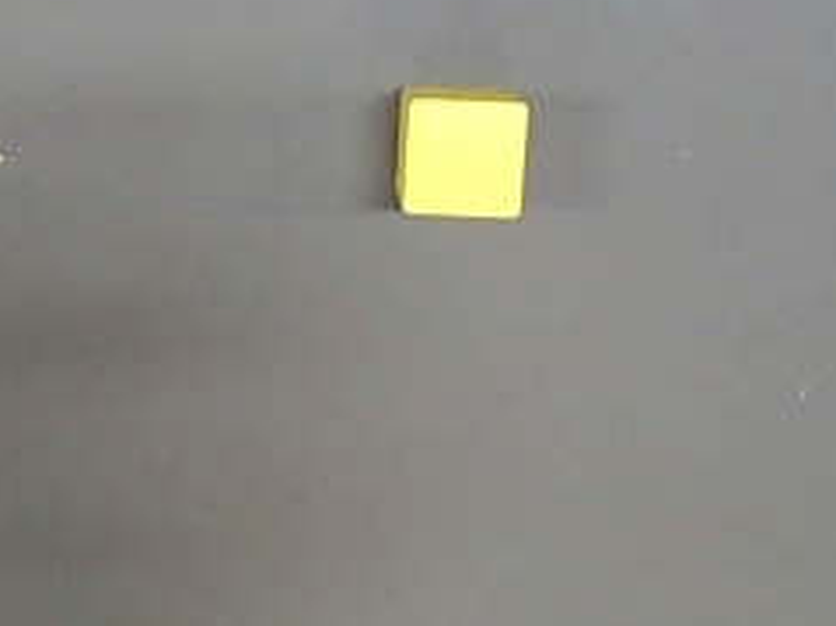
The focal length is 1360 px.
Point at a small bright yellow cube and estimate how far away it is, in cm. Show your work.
Pixel: (463, 141)
Edge pixels: (401, 150), (526, 157)
Apparent size = sqrt((526 - 401)**2 + (157 - 150)**2) = 125 px
Actual size ~ 5.2 cm
Distance from the camera = focal length * actual size / apparent size = 1360 * 5.2 / 125 = 56.6 cm
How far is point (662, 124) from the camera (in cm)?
60.6
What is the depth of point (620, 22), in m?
0.598
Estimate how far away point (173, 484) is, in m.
0.649
